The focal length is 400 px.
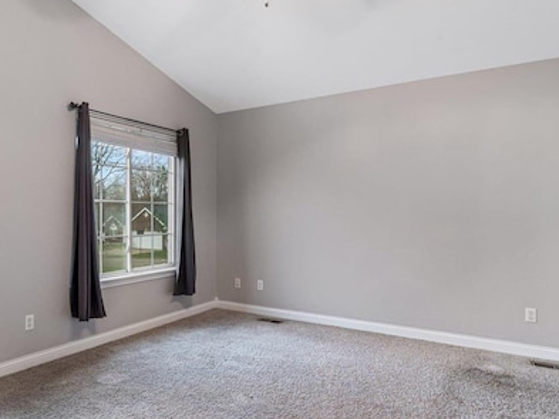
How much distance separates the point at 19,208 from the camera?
9.07 ft

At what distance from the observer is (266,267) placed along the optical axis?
4745mm

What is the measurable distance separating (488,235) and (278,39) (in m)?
2.53

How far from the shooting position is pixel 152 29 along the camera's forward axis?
11.6 feet

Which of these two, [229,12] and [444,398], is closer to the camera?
[444,398]

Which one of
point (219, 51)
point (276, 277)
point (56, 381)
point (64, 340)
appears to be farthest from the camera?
point (276, 277)

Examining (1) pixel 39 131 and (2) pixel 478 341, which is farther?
(2) pixel 478 341

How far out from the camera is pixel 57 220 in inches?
120

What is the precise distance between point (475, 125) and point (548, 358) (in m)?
2.03

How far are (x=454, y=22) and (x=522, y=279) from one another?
7.15 ft

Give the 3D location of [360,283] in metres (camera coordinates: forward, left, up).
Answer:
(4.30, -0.79, -0.76)

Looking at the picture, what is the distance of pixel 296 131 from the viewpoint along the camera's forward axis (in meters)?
4.60

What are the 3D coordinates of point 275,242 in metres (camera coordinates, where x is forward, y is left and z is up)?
(4.70, 0.08, -0.38)

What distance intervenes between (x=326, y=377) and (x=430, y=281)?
5.16ft

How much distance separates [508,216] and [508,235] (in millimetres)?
159

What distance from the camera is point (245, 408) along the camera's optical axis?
2440 mm

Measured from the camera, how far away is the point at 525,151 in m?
3.76

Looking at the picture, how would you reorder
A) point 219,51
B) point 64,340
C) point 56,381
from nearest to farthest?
point 56,381, point 64,340, point 219,51

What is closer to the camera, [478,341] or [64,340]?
[64,340]

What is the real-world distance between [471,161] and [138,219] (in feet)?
10.5

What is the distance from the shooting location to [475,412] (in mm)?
2597

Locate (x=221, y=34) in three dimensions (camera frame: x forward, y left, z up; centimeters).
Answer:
(359, 54, 156)

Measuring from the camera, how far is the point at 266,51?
3809 millimetres
